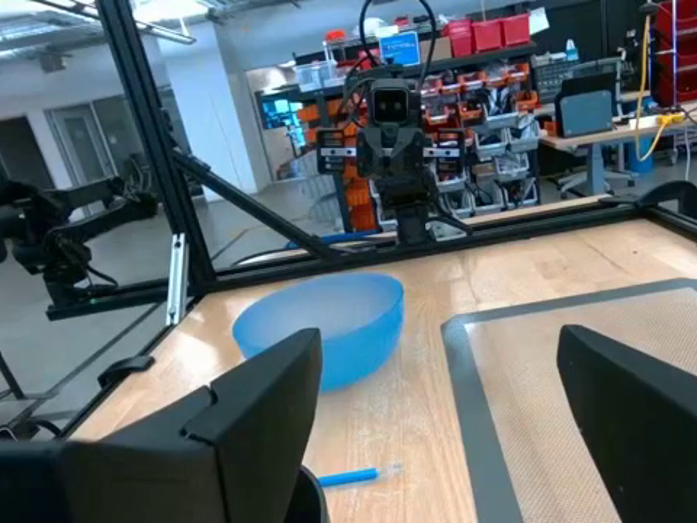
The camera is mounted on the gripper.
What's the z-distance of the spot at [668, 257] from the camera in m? around 0.55 m
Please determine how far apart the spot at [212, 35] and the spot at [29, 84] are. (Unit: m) around 1.89 m
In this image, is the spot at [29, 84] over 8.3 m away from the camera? no
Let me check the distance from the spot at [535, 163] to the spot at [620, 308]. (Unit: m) around 2.02 m
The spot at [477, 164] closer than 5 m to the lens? yes
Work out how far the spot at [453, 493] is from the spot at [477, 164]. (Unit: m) around 2.25 m
